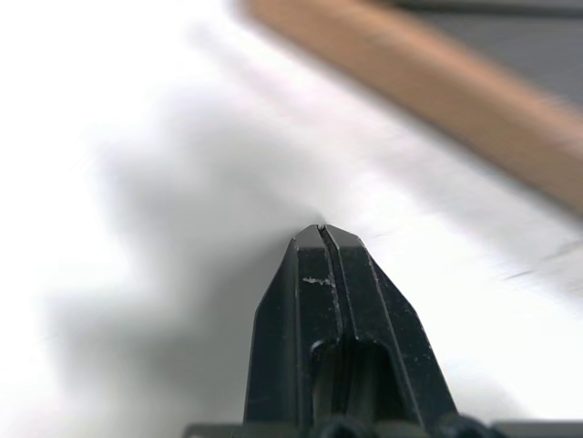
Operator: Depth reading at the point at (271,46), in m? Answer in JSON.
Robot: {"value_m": 0.115}
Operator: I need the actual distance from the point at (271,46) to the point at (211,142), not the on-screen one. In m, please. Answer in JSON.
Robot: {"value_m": 0.039}
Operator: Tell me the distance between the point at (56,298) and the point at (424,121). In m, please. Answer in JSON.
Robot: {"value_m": 0.117}
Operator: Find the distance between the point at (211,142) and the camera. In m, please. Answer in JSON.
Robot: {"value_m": 0.106}
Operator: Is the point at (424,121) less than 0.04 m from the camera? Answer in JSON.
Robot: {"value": false}
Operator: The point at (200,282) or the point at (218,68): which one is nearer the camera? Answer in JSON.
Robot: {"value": "point at (200,282)"}
